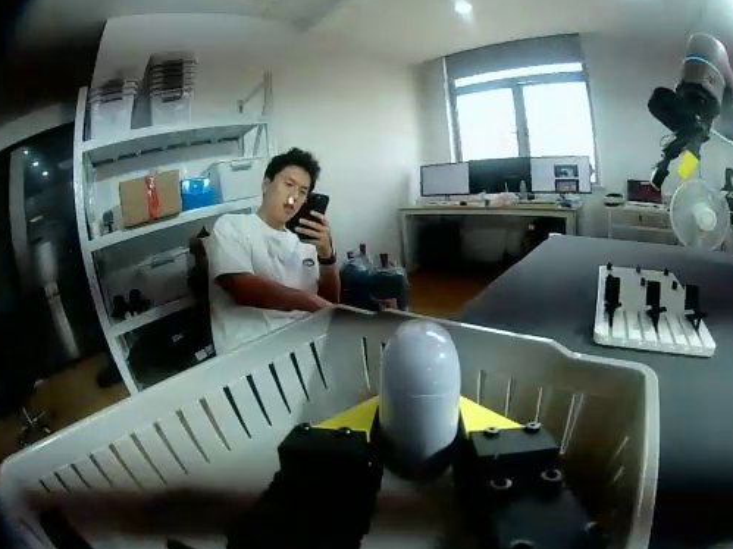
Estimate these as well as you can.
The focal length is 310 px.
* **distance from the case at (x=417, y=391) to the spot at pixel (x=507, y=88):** 353cm
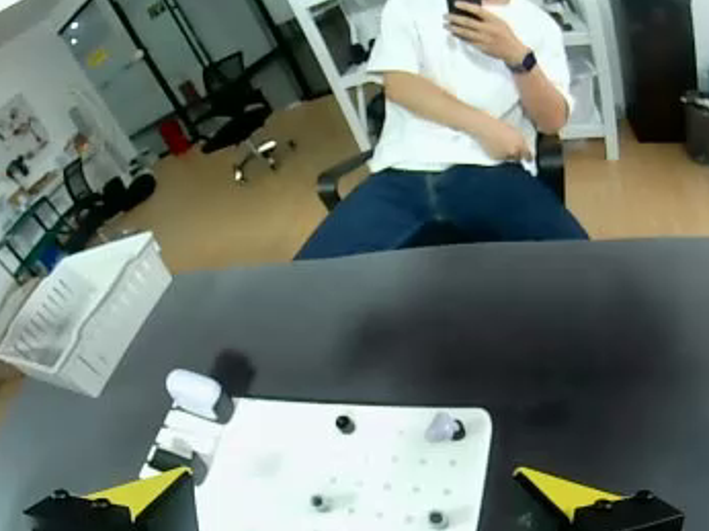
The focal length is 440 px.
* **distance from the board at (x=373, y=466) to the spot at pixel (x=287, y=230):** 199cm
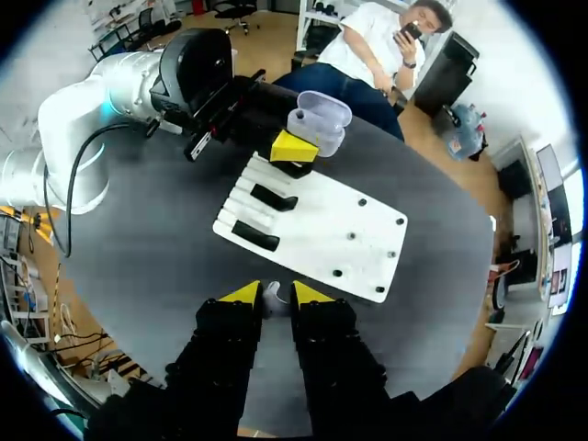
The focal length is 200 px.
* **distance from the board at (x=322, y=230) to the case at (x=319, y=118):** 18cm
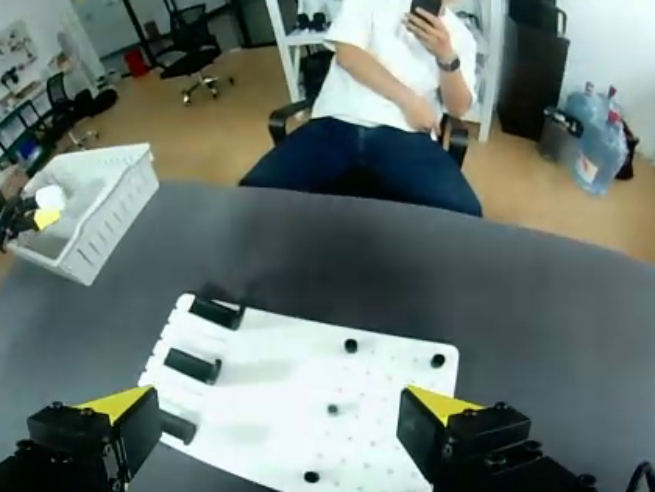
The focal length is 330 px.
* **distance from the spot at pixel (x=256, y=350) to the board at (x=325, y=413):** 9cm
